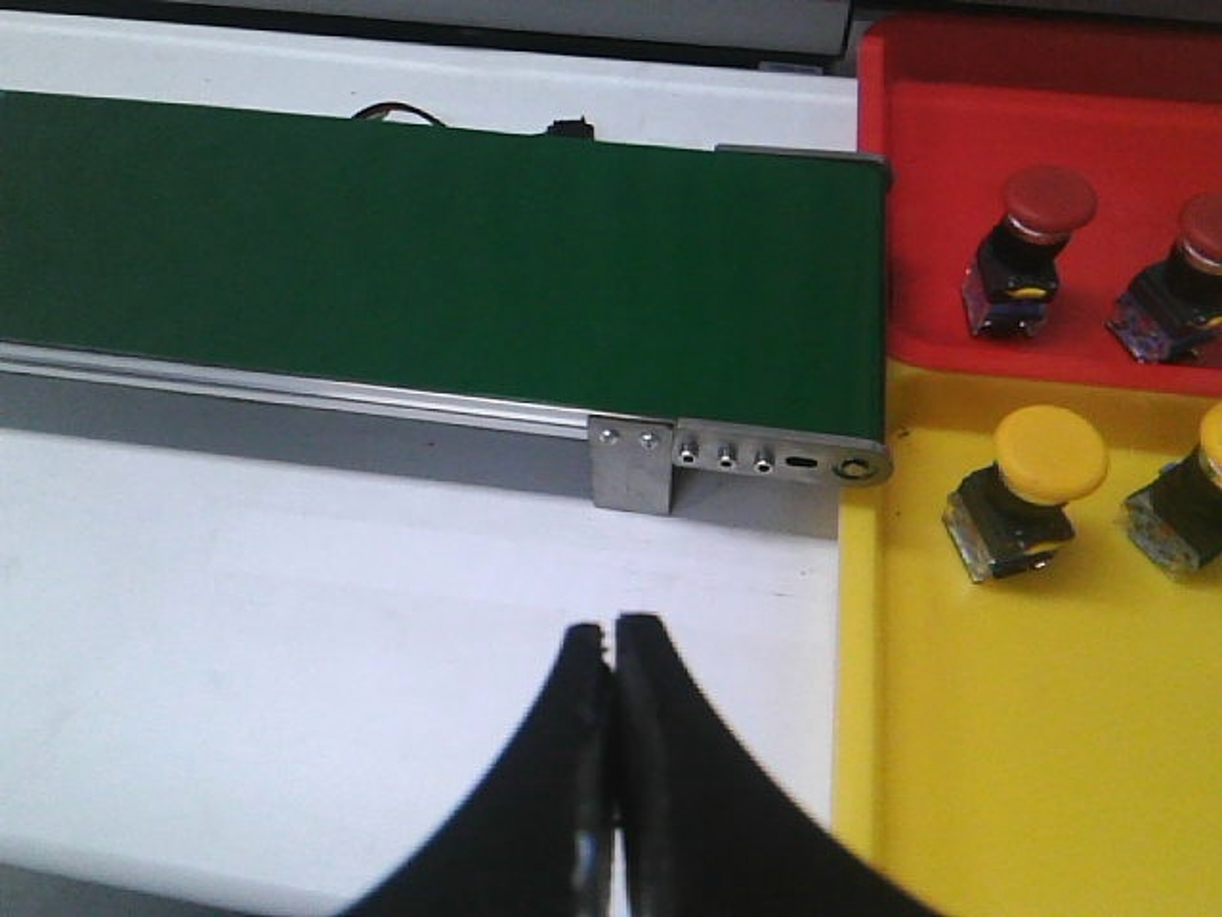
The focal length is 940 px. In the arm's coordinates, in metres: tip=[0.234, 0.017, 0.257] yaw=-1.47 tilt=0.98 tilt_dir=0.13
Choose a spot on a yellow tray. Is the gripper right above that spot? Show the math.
Yellow tray: at (1028, 746)
Going straight down, the gripper lands: below the image
Error right in the image ≈ 0.135 m
Error up in the image ≈ 0.066 m
Image right, in the arm's axes = (cos(yaw), sin(yaw)) = (cos(-1.47), sin(-1.47)) = (0.101, -0.995)
Image up, in the arm's axes = (-sin(yaw), cos(yaw)) = (0.995, 0.101)
Move = error right × image right + error up × image up = 0.135 × (0.101, -0.995) + 0.066 × (0.995, 0.101) = (0.079, -0.128) m
Target = tip + move = (0.234, 0.017) + (0.079, -0.128) = (0.313, -0.111) m
Length of the move = √(0.079² + (-0.128)²) = 0.150 m
Lined up (within 0.02 m)? 0.150 ≥ 0.02, so no
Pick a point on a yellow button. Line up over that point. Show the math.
Yellow button: at (1051, 453)
Going straight down, the gripper lands: below the image
Error right in the image ≈ 0.141 m
Error up in the image ≈ 0.141 m
Image right, in the arm's axes = (cos(yaw), sin(yaw)) = (cos(-1.47), sin(-1.47)) = (0.101, -0.995)
Image up, in the arm's axes = (-sin(yaw), cos(yaw)) = (0.995, 0.101)
Move = error right × image right + error up × image up = 0.141 × (0.101, -0.995) + 0.141 × (0.995, 0.101) = (0.155, -0.126) m
Target = tip + move = (0.234, 0.017) + (0.155, -0.126) = (0.389, -0.109) m
Length of the move = √(0.155² + (-0.126)²) = 0.200 m
Lined up before the move (within 0.02 m)? 0.200 ≥ 0.02, so no
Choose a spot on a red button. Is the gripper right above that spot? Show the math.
Red button: at (1051, 199)
Going straight down, the gripper lands: below the image
Error right in the image ≈ 0.172 m
Error up in the image ≈ 0.263 m
Image right, in the arm's axes = (cos(yaw), sin(yaw)) = (cos(-1.47), sin(-1.47)) = (0.101, -0.995)
Image up, in the arm's axes = (-sin(yaw), cos(yaw)) = (0.995, 0.101)
Move = error right × image right + error up × image up = 0.172 × (0.101, -0.995) + 0.263 × (0.995, 0.101) = (0.279, -0.145) m
Target = tip + move = (0.234, 0.017) + (0.279, -0.145) = (0.513, -0.128) m
Length of the move = √(0.279² + (-0.145)²) = 0.314 m
Lined up (within 0.02 m)? 0.314 ≥ 0.02, so no
